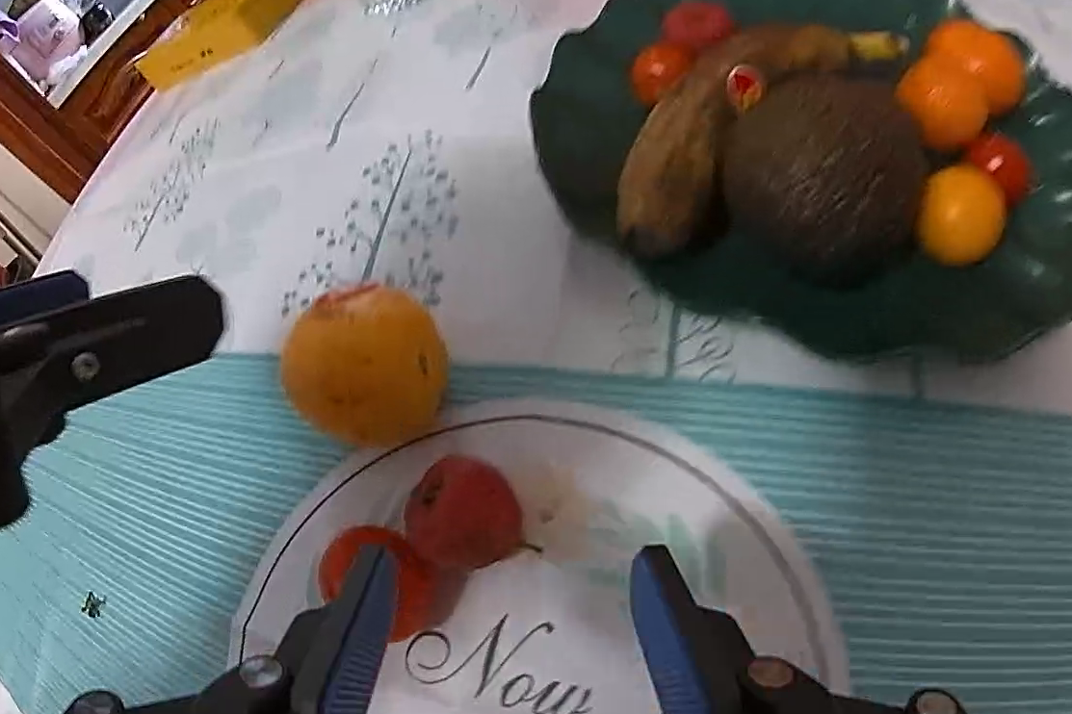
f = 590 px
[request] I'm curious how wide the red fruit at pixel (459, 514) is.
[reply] 3.2 centimeters
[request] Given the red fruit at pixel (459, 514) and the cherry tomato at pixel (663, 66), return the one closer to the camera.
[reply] the red fruit
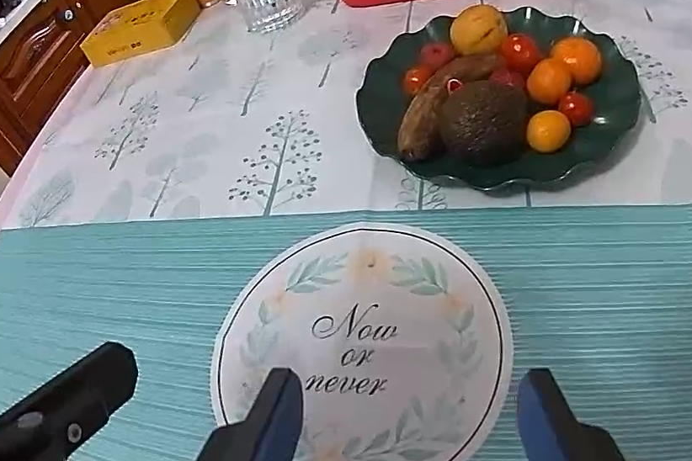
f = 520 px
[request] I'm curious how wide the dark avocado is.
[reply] 6.5 centimeters
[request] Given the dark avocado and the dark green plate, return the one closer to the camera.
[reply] the dark avocado
